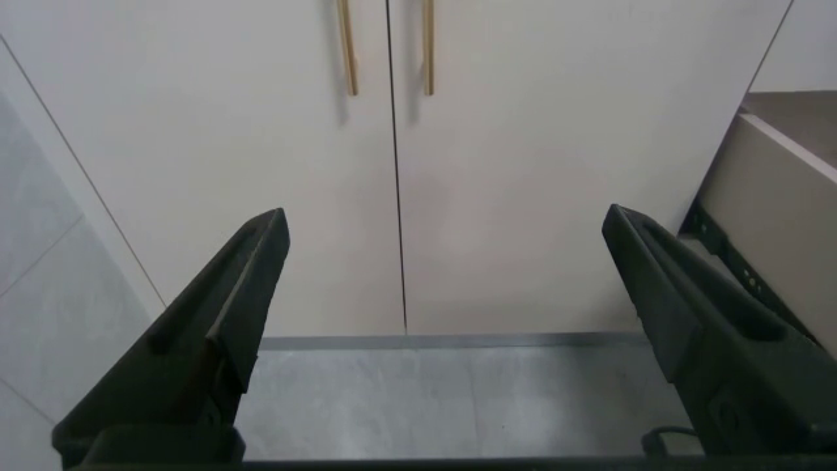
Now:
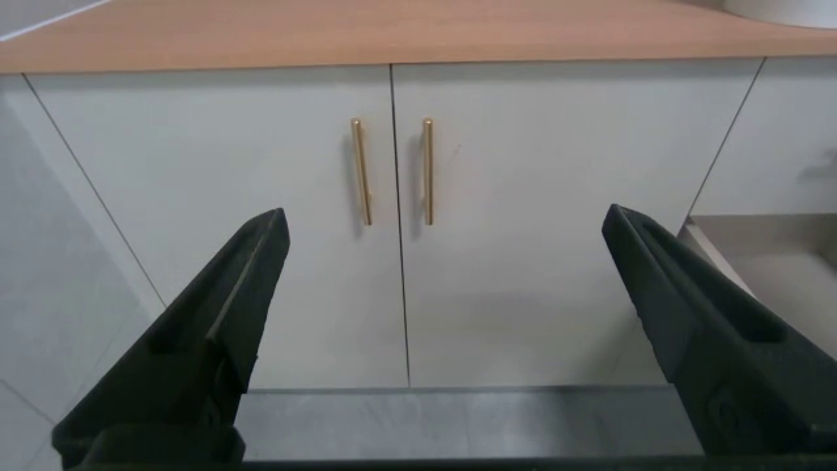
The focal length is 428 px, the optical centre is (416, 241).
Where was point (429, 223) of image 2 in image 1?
[429, 94]
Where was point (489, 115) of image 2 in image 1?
out of view
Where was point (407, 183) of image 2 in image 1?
[401, 40]
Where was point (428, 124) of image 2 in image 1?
out of view
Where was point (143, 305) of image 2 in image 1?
[89, 221]
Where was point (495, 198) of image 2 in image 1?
[508, 63]
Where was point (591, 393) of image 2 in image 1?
[612, 347]
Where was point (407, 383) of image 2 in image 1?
[404, 332]
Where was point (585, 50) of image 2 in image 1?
out of view
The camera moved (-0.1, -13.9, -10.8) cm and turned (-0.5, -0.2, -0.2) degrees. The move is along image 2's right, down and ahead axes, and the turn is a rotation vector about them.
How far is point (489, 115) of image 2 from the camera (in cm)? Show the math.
In image 1: out of view, so can't triangulate
Depth ≈ 48.5 cm
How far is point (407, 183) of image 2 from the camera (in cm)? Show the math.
In image 1: (401, 40)
Lens distortion: small
With the camera's turn undone = (401, 40) rotated by (0.5, 0.2, 0.2) degrees = (403, 35)
Disparity in y = 35 - 183 = -148 px
Pixels from centre = 35 - 241 = -206 px
Depth = (focal length · move down - pixels from centre · move ahead) / disparity = (428 · (-13.9) - (-206) · (-10.8)) / (-148) = (-5949.2 - 2224.8) / (-148) = -8174 / (-148) = 55.2 cm
